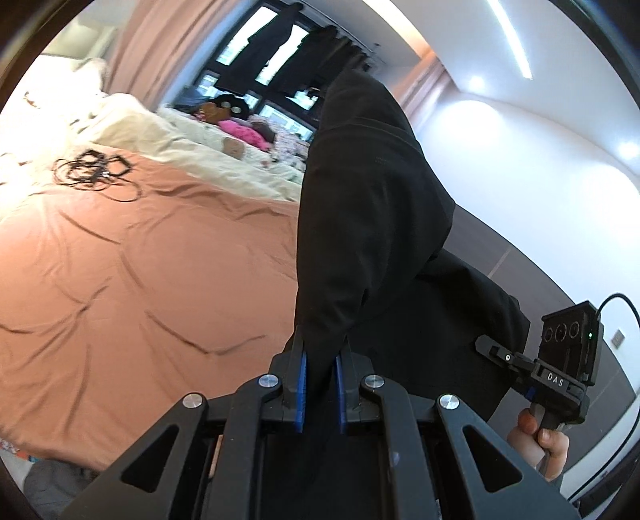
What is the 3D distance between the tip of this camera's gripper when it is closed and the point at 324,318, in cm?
3.3

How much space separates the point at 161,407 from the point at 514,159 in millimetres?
2084

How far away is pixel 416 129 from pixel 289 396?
7.759ft

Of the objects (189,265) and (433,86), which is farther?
(433,86)

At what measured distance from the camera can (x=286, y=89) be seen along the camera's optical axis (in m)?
1.56

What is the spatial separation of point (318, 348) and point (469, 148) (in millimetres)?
2069

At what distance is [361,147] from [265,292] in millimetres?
574

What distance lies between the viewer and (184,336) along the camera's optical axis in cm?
37.6

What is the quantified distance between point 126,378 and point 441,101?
273.9 centimetres

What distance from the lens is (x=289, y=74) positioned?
4.965 feet

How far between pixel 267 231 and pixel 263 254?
174mm

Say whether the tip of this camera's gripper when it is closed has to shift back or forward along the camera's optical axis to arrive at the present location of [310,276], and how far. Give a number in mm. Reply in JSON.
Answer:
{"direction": "back", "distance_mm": 25}

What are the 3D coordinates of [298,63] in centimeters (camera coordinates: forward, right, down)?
(146.9, -15.4, -169.8)

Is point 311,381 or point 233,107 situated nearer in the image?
point 311,381

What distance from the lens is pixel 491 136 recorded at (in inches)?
52.38

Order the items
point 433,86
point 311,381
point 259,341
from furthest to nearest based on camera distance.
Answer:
point 433,86 > point 259,341 > point 311,381

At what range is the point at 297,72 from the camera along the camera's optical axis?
149.9cm

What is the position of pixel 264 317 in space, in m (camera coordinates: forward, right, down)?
(0.563, -0.123, 0.105)

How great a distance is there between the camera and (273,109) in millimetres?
2151

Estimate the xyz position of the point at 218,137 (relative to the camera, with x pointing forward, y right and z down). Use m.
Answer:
(1.415, -0.675, -0.926)

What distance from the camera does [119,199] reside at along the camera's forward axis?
542 mm

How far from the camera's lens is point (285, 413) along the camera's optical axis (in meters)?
0.07

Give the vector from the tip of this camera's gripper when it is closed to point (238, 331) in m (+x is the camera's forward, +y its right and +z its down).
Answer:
(0.341, -0.159, 0.085)

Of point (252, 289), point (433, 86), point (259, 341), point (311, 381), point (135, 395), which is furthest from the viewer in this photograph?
point (433, 86)

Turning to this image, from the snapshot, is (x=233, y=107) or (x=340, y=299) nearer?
(x=340, y=299)

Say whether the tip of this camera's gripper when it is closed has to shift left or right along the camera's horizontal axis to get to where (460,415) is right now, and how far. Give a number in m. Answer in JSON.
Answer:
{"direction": "right", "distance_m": 0.042}

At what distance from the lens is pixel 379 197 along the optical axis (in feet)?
0.36
